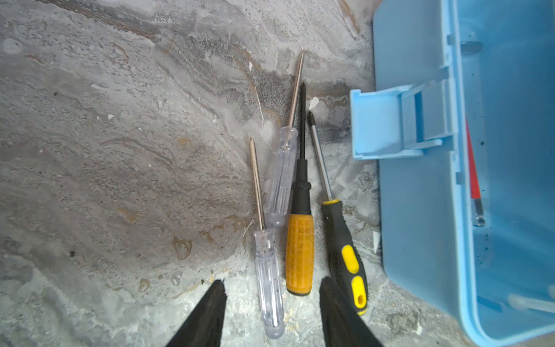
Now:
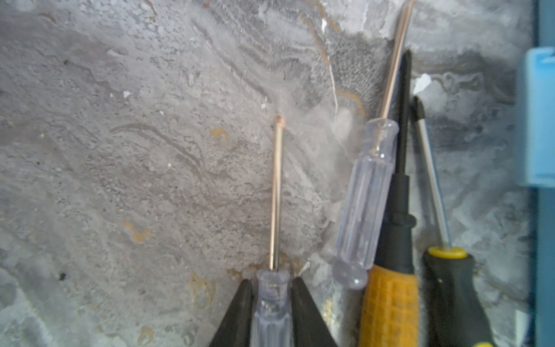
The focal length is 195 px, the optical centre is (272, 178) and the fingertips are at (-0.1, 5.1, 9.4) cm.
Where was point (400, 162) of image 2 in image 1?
[302, 151]
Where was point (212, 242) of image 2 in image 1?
[187, 215]
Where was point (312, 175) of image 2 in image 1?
[250, 164]
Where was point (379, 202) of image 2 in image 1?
[288, 176]
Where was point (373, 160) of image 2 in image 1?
[284, 152]
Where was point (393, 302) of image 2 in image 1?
[299, 231]
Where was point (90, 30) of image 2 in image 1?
[74, 69]
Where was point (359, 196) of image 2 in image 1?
[277, 174]
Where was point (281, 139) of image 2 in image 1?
[228, 142]
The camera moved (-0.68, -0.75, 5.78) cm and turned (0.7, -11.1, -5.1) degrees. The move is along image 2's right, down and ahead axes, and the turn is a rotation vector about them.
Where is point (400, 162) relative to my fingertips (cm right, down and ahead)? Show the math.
Match in image 1: (302, 151)
Lens distortion: small
Without the rotation = (302, 151) rotated by (-0.7, 11.1, 5.1) degrees = (345, 157)
Shift in x = 345 - 400 = -55 px
Pixels from centre = 345 - 272 = 73 px
Depth = (focal length · move right - pixels from centre · move ahead) / shift = (195 · (-0.68) - 73 · 5.78) / (-55) = (-132.6 - 421.94) / (-55) = -554.54 / (-55) = 10.1 cm
Right of the camera = (x - centre x) · depth / focal length = (400 - 272) · 10.1 / 195 = 6.6 cm
Down from the camera = (y - centre y) · depth / focal length = (162 - 178) · 10.1 / 195 = -0.8 cm
From the fingertips = (right, down, depth) - fingertips = (6.6, -0.8, 10.1) - (-0.1, 5.1, 9.4) = (6.7, -5.9, 0.7) cm
If I closed now, would that point be between the fingertips? no
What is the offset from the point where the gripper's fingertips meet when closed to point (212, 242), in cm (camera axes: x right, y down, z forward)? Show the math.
Match in image 1: (187, 215)
Lens distortion: small
Without the rotation = (187, 215) rotated by (-0.7, 11.1, 5.1) degrees = (226, 209)
Shift in y = 209 - 242 = -33 px
Pixels from centre = 209 - 178 = 31 px
Depth = (focal length · move down - pixels from centre · move ahead) / shift = (195 · (-0.75) - 31 · 5.78) / (-33) = (-146.25 - 179.18) / (-33) = -325.43 / (-33) = 9.9 cm
Right of the camera ≈ -3.0 cm
Down from the camera ≈ 3.0 cm
From the fingertips = (right, down, depth) - fingertips = (-3.0, 3.0, 9.9) - (-0.1, 5.1, 9.4) = (-2.9, -2.1, 0.5) cm
If I closed now, would that point be between the fingertips? maybe
